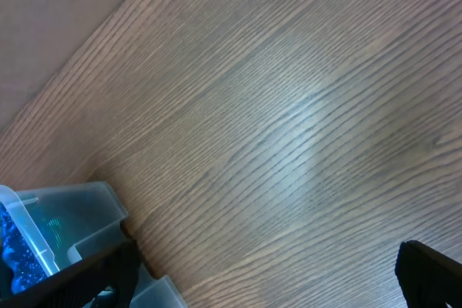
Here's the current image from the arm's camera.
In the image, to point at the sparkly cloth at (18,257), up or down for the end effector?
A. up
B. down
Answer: B
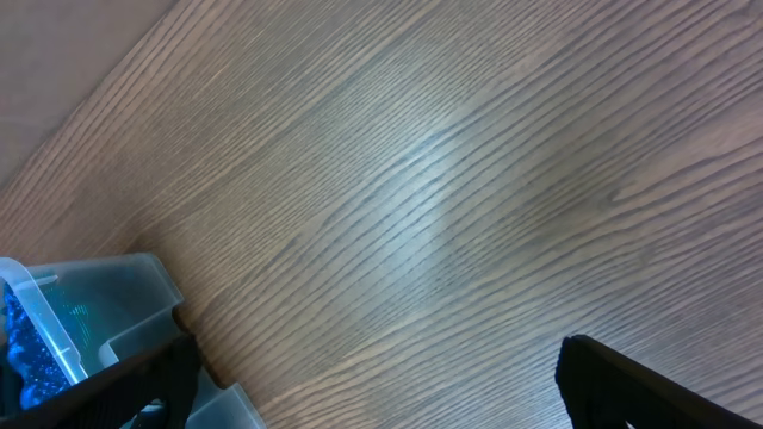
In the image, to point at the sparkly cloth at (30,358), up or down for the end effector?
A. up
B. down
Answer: B
